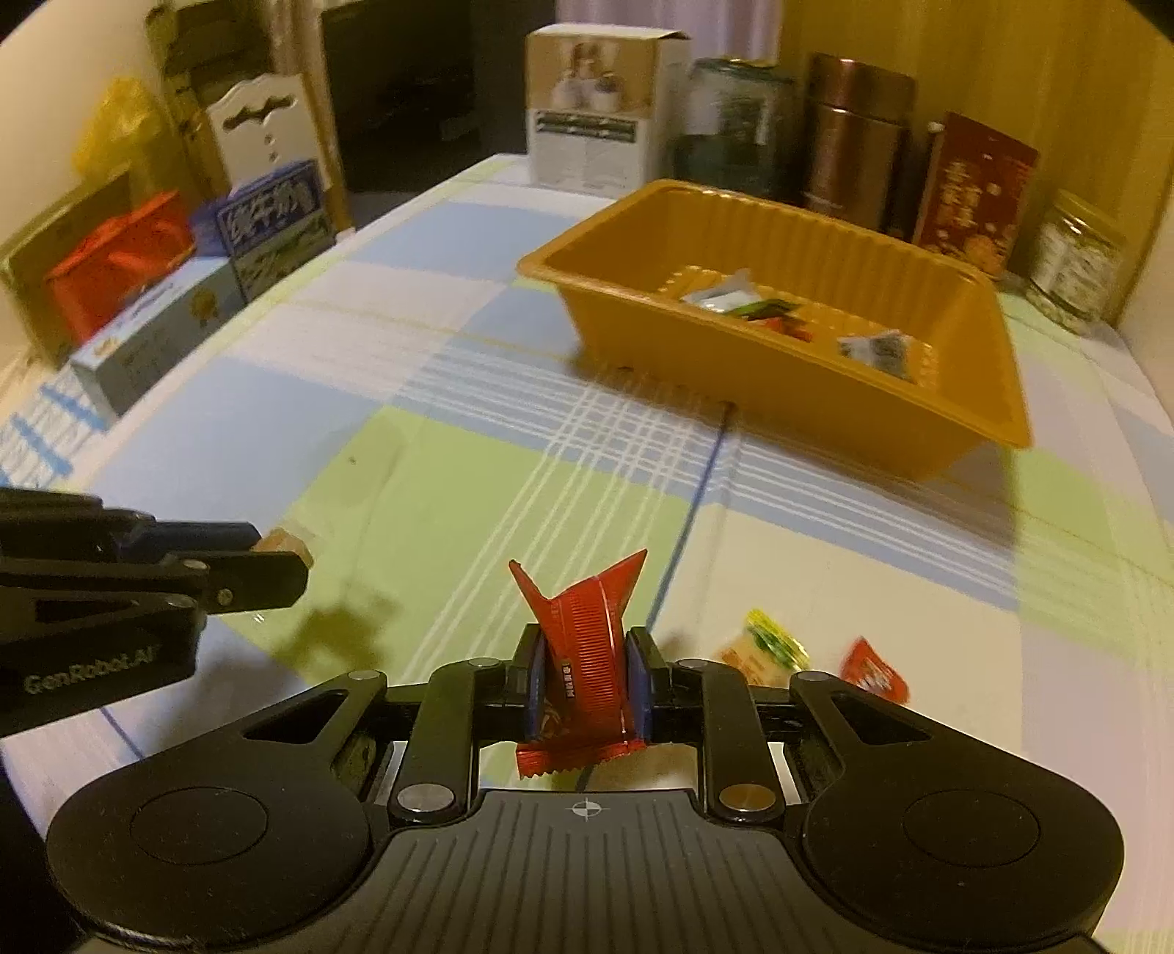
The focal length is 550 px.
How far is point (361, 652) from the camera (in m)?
0.198
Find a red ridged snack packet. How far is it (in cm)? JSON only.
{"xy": [588, 726], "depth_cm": 12.6}
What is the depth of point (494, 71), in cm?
60.8
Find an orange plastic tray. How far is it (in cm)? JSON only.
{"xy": [621, 269], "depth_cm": 34.4}
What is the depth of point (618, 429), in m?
0.281
